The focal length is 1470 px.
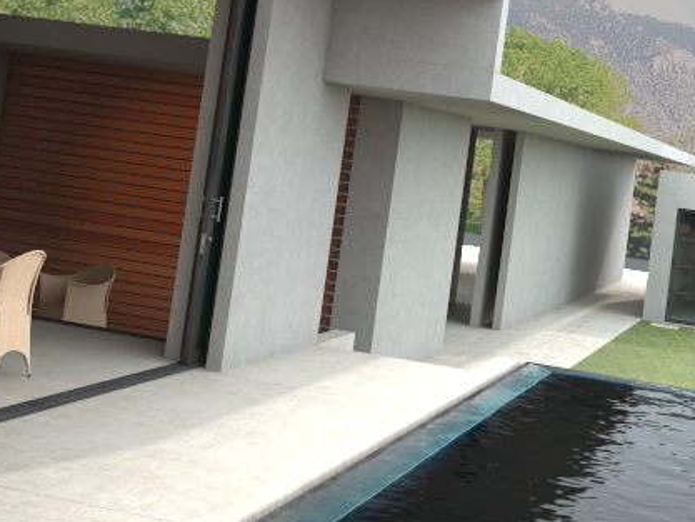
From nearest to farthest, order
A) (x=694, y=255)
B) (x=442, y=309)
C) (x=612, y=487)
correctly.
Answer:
1. (x=612, y=487)
2. (x=442, y=309)
3. (x=694, y=255)

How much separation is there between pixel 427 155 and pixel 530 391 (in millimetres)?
4630

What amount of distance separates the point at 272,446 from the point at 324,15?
4.61 metres

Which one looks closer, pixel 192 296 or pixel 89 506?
pixel 89 506

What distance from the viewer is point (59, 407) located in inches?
373

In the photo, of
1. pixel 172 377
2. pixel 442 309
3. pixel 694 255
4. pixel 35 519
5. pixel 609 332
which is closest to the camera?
pixel 35 519

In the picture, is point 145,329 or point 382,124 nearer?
point 382,124

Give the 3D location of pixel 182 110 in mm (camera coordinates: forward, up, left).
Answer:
(16393, 1662, 1828)

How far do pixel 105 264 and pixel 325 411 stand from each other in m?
5.51

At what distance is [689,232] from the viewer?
1077 inches

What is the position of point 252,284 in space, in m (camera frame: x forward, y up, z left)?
(11.87, -0.17, 0.75)

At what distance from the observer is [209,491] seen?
7858mm

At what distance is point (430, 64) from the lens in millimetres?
12401

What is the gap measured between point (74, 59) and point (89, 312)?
2990 mm

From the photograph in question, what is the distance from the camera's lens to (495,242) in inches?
898

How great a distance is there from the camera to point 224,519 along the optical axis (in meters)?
7.35

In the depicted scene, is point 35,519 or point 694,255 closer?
point 35,519

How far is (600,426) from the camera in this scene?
37.1 feet

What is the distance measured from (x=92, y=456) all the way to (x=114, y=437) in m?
0.52

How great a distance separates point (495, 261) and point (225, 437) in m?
14.2

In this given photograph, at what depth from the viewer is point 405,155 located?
15.7 m

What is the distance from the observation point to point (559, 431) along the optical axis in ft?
35.7

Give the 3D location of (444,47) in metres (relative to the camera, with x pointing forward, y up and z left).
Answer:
(12.36, 1.80, -0.82)
